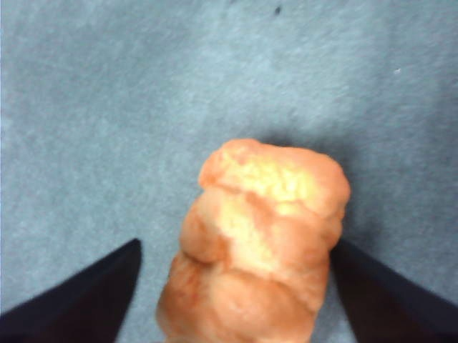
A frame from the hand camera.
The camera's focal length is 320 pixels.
Can you tell how far the golden-orange lumpy loaf located at (256, 243) is from the camera? Don't use digits. ten centimetres
